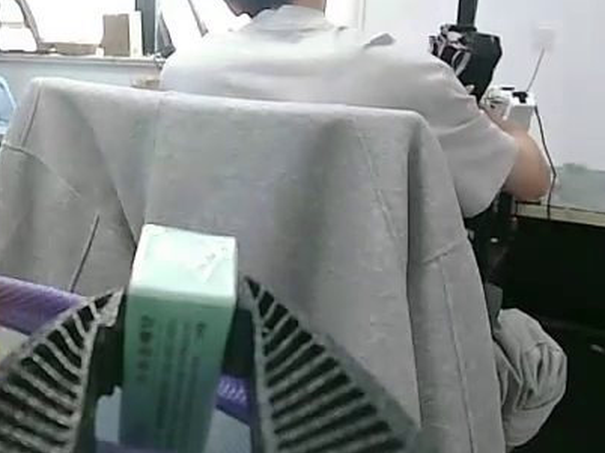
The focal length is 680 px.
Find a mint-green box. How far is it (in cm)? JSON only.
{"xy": [179, 345], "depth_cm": 12.6}
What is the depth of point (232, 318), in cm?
12.3
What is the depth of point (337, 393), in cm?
9.9
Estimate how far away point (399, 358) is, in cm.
59.4
